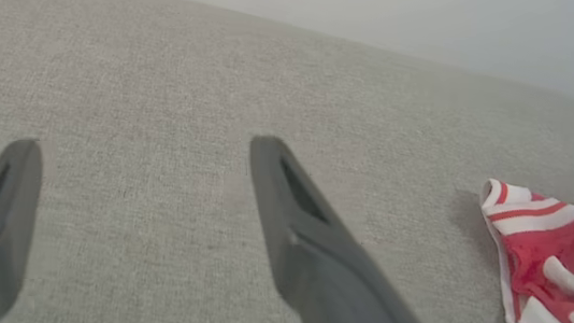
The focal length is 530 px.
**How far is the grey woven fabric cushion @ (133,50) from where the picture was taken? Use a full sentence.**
From the lens, the grey woven fabric cushion @ (133,50) is about 35.2 cm away.

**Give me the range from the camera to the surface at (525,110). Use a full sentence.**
Measured from the camera, the surface at (525,110) is 46.7 cm away.

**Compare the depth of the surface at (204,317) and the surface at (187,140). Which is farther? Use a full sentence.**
Seen from the camera, of the surface at (204,317) and the surface at (187,140) the further one is the surface at (187,140).

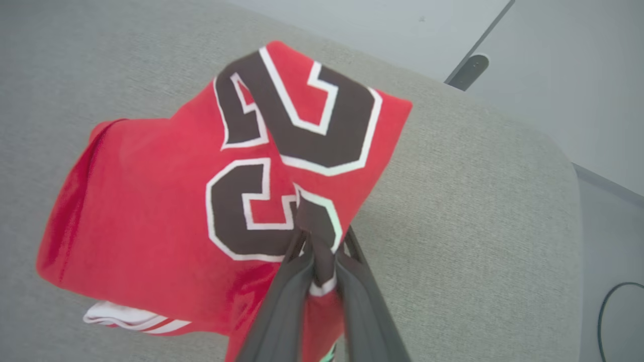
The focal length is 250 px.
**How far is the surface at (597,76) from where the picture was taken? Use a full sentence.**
From the lens, the surface at (597,76) is about 45.7 cm away.

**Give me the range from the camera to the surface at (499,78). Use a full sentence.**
Measured from the camera, the surface at (499,78) is 54.5 cm away.

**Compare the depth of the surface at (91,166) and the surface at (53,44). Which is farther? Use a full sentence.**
Seen from the camera, of the surface at (91,166) and the surface at (53,44) the further one is the surface at (53,44).

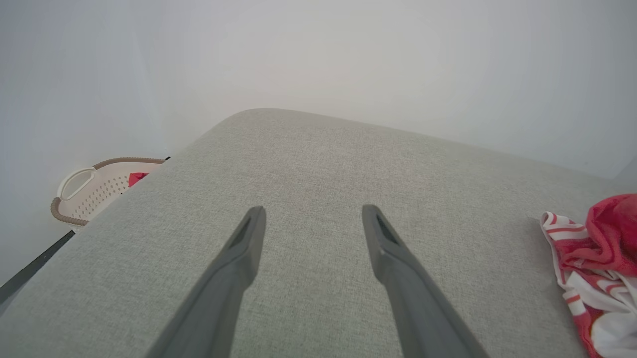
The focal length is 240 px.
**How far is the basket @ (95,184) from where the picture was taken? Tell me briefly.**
From the lens, the basket @ (95,184) is about 64.7 cm away.

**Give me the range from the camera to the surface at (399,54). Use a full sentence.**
Measured from the camera, the surface at (399,54) is 56.0 cm away.

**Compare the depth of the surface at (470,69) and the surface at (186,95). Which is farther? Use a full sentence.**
Seen from the camera, of the surface at (470,69) and the surface at (186,95) the further one is the surface at (186,95).

